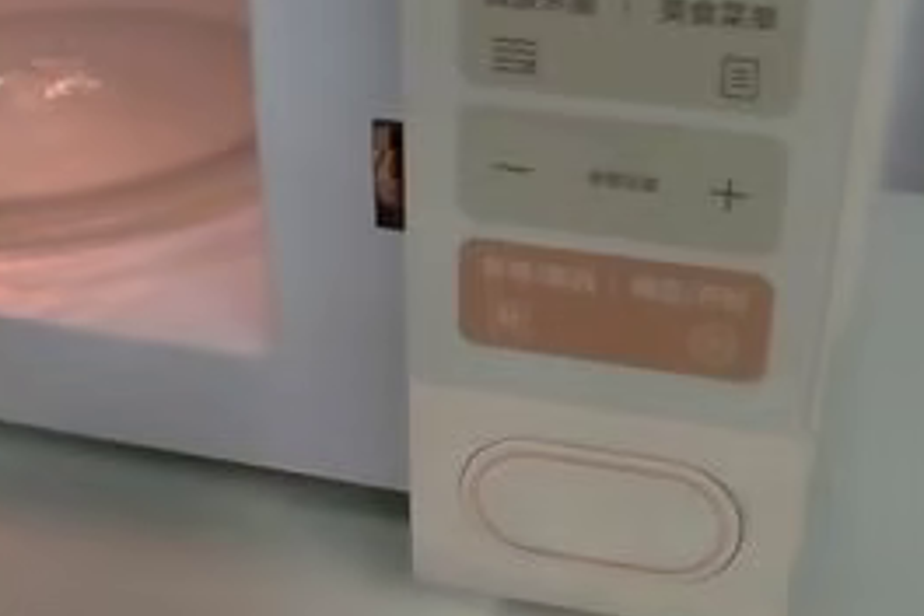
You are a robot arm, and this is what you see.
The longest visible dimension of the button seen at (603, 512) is 5.7 cm.
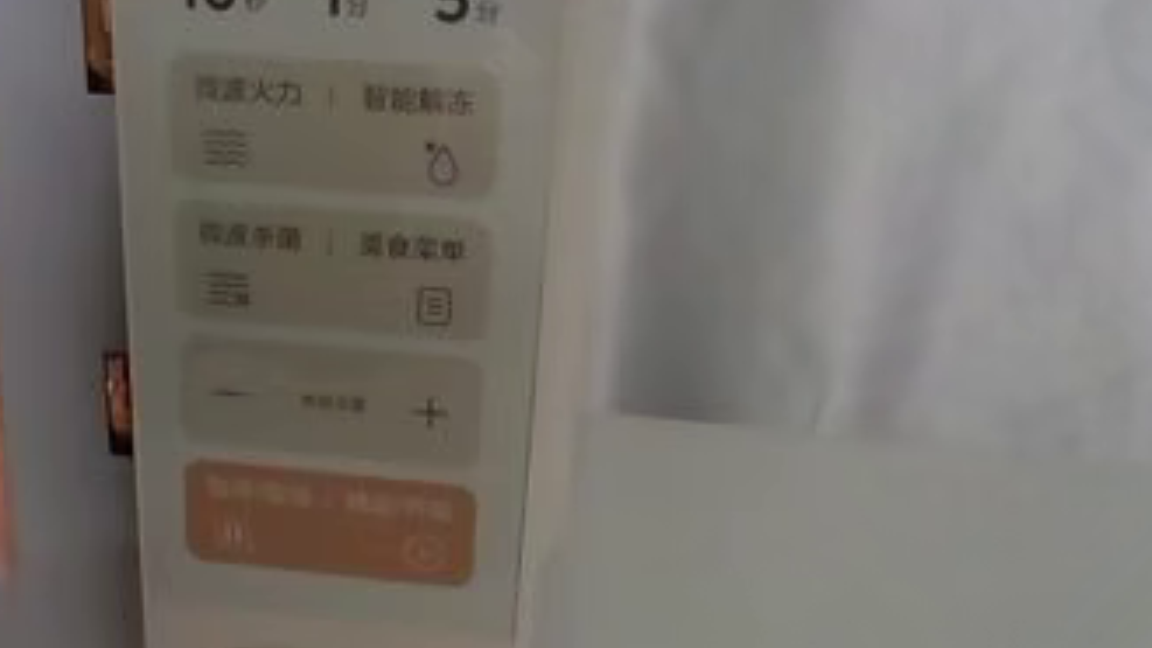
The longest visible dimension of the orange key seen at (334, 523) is 5.8 cm.
